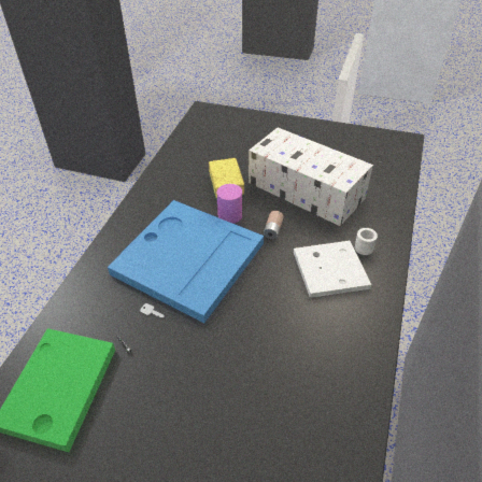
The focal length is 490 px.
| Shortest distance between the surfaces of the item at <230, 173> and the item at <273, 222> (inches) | 3.2 |
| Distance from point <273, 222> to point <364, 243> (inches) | 6.3 |
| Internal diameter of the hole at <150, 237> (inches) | 1.0 |
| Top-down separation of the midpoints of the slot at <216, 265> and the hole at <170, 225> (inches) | 5.2 |
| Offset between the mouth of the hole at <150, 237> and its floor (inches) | 0.3 |
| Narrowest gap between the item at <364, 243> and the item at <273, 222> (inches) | 5.3 |
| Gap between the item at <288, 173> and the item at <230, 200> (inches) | 3.0 |
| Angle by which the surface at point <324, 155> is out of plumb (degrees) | 90 |
